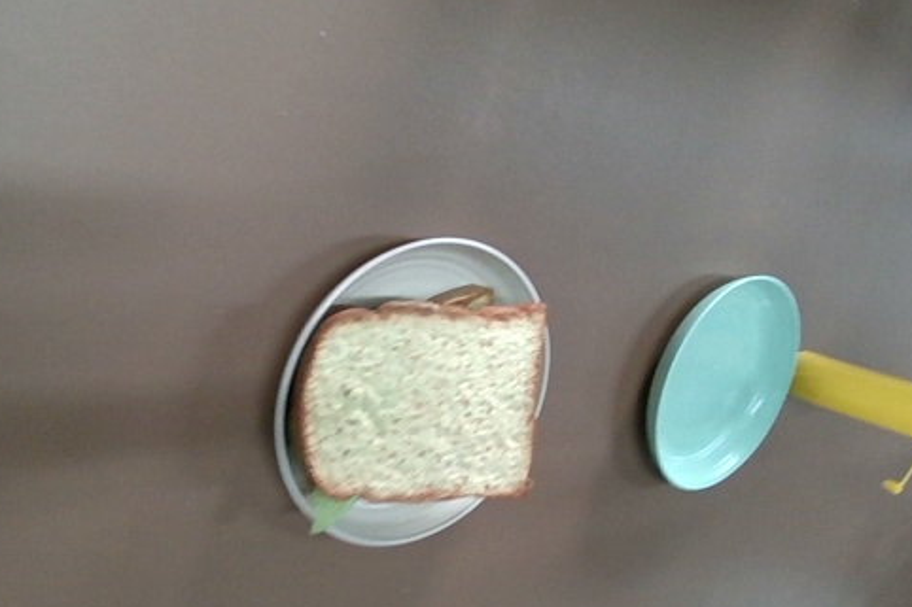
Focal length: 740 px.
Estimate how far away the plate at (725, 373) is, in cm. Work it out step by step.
Real size ~ 19.6 cm
Opposite edges: (675, 485), (770, 277)
Size in pixels = sqrt((770 - 675)**2 + (485 - 277)**2) = 229 px
Distance = focal length * real size / size in pixels = 740 * 19.6 / 229 = 63.3 cm
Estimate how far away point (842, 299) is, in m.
0.757
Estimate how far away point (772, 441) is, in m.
0.775
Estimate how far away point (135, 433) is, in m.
0.380
